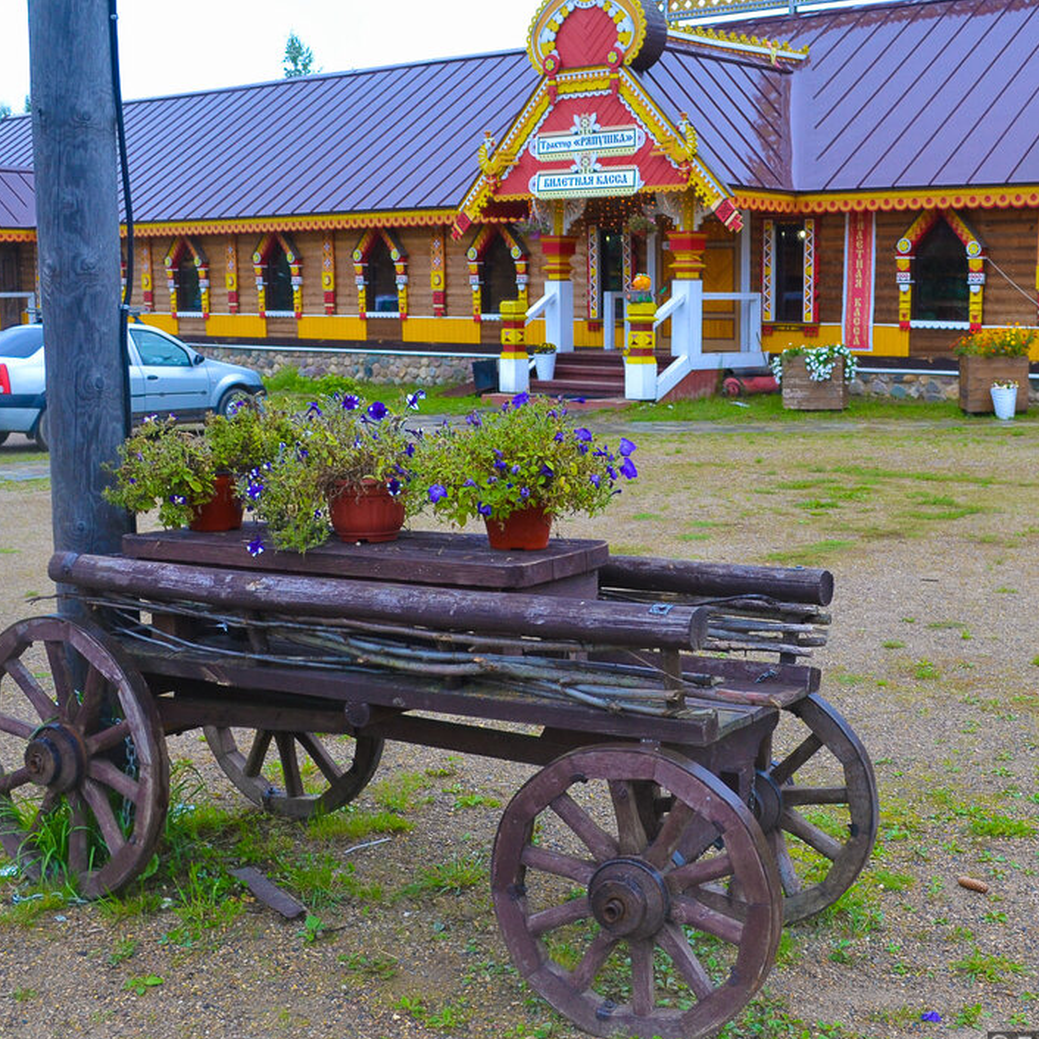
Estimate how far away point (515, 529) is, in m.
4.191
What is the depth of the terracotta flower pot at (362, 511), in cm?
433.6
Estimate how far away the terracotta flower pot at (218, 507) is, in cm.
473.8
